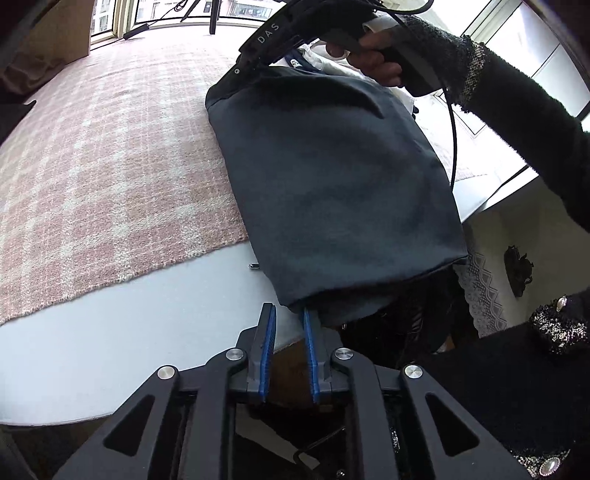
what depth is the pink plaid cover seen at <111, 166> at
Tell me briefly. I'd say 13.3 cm.
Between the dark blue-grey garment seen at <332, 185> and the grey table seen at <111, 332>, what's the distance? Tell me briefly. My estimate is 17.6 cm.
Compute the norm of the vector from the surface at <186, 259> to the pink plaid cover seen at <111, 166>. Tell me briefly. It's about 10.9 cm.
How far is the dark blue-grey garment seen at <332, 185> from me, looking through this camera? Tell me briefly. Close to 15.5 cm.
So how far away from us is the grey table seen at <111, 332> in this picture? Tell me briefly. Around 9.6 cm.
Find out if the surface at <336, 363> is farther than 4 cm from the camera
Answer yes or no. yes
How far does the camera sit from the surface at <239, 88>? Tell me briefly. Roughly 17.6 cm.
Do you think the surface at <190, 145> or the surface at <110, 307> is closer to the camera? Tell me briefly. The surface at <110, 307> is closer to the camera.
